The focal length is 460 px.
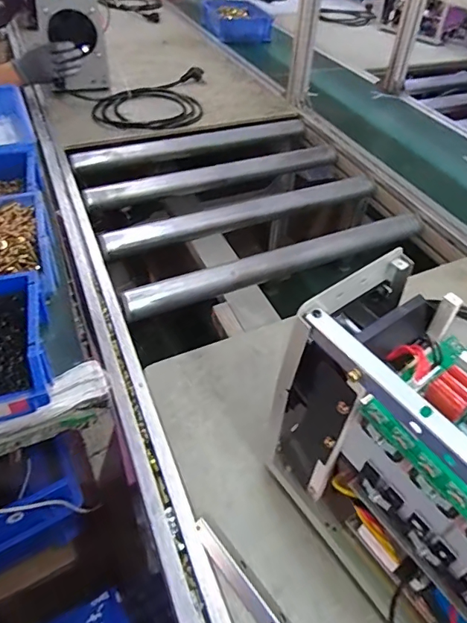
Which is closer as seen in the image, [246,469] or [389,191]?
[246,469]

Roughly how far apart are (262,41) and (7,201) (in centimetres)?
138.7

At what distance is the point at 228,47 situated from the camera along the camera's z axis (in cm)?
168.7

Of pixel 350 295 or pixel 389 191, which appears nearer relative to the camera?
pixel 350 295

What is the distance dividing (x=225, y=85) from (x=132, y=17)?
2.608ft

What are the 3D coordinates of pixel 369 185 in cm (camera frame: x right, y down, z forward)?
(30.2, -28.2, 97.1)

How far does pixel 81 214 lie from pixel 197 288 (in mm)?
273

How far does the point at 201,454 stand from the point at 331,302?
24.6 cm

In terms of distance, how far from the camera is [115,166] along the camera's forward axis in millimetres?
1056

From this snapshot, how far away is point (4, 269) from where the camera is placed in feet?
2.006

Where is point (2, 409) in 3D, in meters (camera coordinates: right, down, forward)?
(-0.234, 0.095, 0.496)

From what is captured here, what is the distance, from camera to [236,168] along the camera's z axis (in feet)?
3.365

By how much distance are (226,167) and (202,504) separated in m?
0.737

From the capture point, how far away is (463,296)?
71.7 centimetres

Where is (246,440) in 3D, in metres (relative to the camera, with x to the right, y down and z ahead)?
(0.016, 0.141, 0.546)

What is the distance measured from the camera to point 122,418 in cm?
54.3

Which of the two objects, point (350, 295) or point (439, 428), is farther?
point (350, 295)

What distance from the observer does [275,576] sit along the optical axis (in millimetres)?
461

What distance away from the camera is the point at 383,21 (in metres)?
1.848

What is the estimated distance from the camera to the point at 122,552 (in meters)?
0.824

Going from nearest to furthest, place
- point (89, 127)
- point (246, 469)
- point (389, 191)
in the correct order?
point (246, 469) → point (389, 191) → point (89, 127)

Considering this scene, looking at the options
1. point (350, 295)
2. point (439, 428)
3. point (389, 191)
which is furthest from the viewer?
point (389, 191)

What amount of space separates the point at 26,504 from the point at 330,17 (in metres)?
2.351
